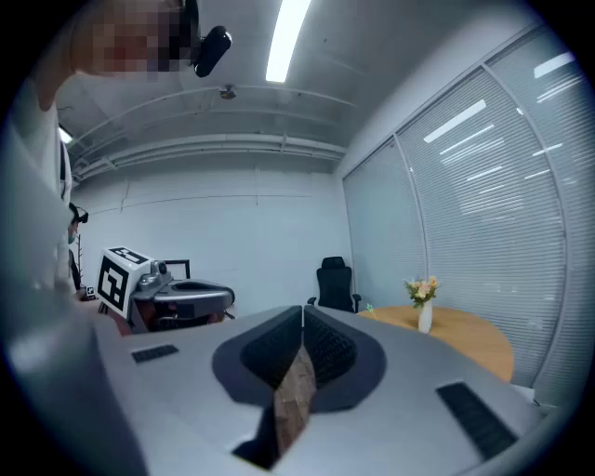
Of the point at x=401, y=151 and the point at x=297, y=212, the more remote from the camera is the point at x=297, y=212.
Relative to the camera, the point at x=240, y=261 sits at a depth of 1.9 m.
In the real scene, the point at x=202, y=143 and the point at x=401, y=151 are separated by 2.4 m, point to point.
Measured from the camera, the point at x=281, y=172 is 2.2 m away.
